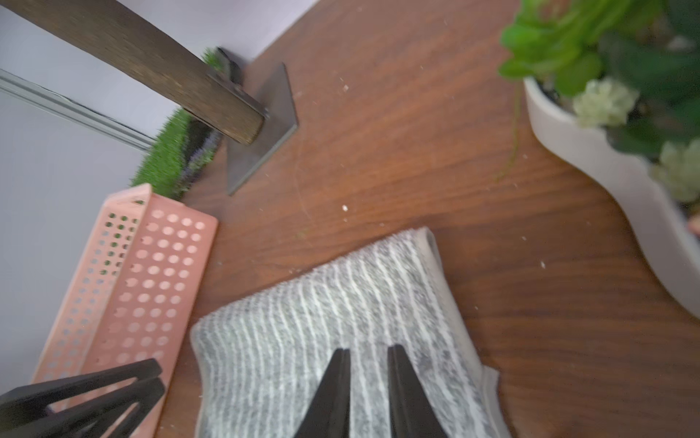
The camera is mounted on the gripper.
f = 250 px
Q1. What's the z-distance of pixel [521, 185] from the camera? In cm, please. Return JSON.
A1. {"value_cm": 14.3}

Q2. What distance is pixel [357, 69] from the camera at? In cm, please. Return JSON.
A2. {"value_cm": 25.9}

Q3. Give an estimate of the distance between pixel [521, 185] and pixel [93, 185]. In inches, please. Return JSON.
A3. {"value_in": 35.1}

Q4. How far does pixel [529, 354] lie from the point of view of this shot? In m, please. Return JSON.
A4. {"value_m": 0.121}

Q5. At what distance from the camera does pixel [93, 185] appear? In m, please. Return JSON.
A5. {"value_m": 0.610}

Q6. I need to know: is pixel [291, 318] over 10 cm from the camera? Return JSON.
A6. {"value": true}

